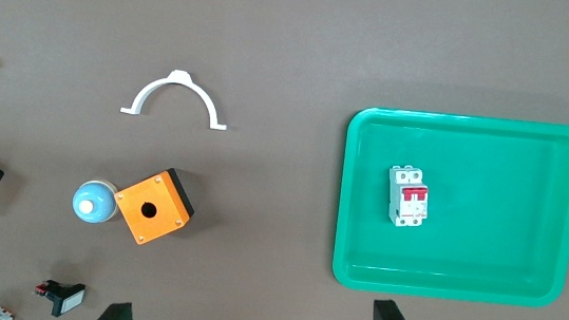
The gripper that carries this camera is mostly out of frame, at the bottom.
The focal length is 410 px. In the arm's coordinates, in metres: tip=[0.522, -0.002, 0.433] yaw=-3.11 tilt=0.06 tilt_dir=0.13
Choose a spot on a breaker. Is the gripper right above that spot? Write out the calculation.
Breaker: pixel (408, 211)
Where the gripper would land: (286, 164)
Error right in the picture ≈ 0.161 m
Error up in the picture ≈ -0.054 m
Picture right, in the arm's axes = (cos(yaw), sin(yaw)) = (cos(-3.11), sin(-3.11)) = (-1.000, -0.032)
Picture up, in the arm's axes = (-sin(yaw), cos(yaw)) = (0.032, -1.000)
Move = error right · picture right + error up · picture up = 0.161 · (-1.000, -0.032) + (-0.054) · (0.032, -1.000) = (-0.163, 0.049) m
New position = tip + move = (0.522, -0.002) + (-0.163, 0.049) = (0.359, 0.047) m
Distance to move = √((-0.163)² + 0.049²) = 0.170 m
Lined up (within 0.02 m)? 0.170 ≥ 0.02, so no
